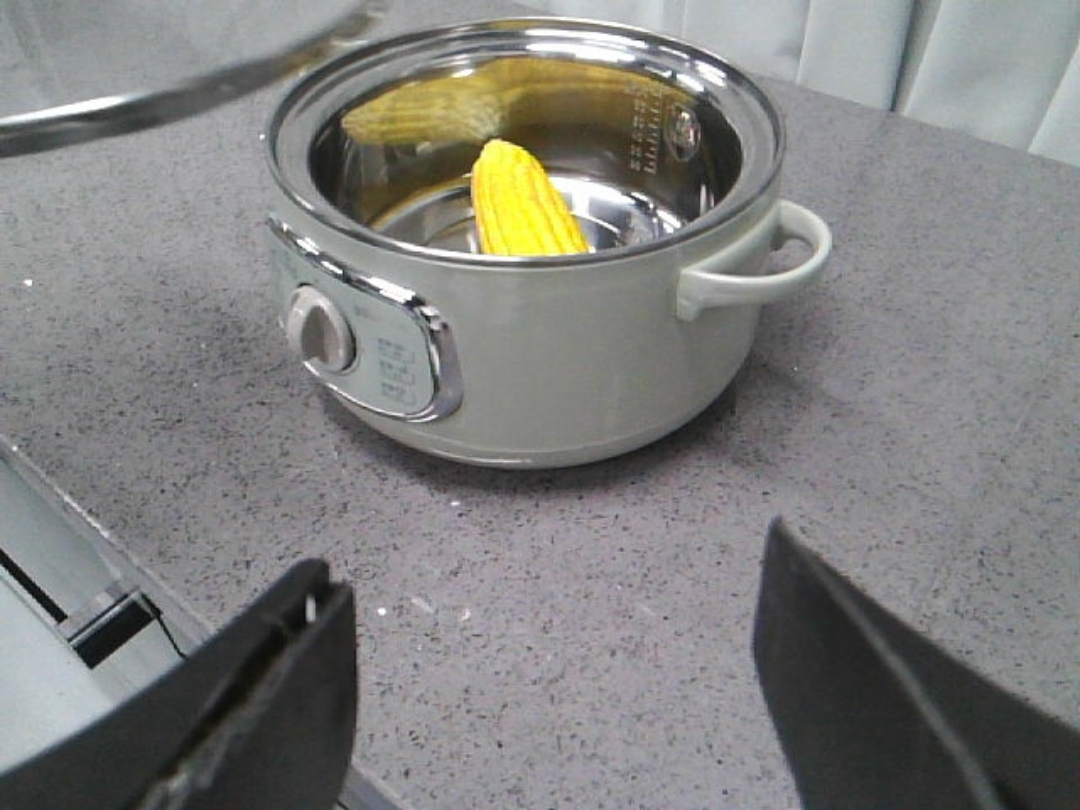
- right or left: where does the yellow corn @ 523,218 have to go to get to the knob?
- Left
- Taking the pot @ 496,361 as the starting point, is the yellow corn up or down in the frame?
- Up
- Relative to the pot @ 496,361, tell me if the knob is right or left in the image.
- Left
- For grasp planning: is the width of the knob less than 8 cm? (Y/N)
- Y
